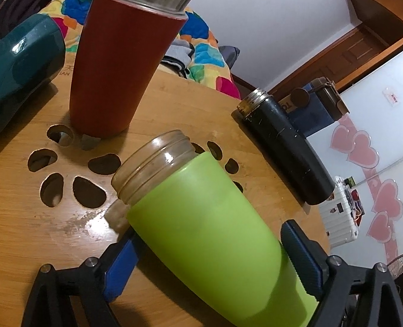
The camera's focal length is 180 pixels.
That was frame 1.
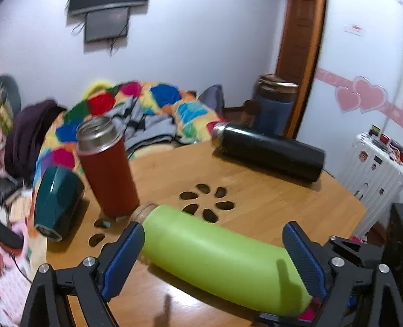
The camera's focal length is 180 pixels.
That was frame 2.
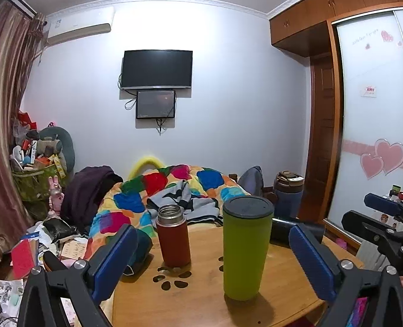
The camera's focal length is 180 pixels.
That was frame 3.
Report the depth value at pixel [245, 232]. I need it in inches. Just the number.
7.7

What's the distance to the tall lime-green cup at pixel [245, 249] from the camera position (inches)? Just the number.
8.0

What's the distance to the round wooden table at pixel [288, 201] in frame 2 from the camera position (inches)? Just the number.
10.3

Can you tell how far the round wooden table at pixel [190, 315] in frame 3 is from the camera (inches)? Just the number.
8.6

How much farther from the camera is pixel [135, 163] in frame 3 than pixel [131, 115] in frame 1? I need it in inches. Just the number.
70.2

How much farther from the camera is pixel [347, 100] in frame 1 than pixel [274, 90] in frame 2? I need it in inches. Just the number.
29.8

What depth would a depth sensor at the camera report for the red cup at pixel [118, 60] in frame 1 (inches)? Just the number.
3.2

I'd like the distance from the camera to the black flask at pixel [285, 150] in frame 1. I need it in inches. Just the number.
10.0

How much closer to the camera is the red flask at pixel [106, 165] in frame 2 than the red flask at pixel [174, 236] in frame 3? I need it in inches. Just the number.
5.4

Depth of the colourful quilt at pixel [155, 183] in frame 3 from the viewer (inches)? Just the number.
38.5

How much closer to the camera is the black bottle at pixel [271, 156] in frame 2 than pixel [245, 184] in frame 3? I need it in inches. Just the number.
69.6

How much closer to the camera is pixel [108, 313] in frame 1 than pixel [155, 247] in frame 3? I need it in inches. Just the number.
14.4

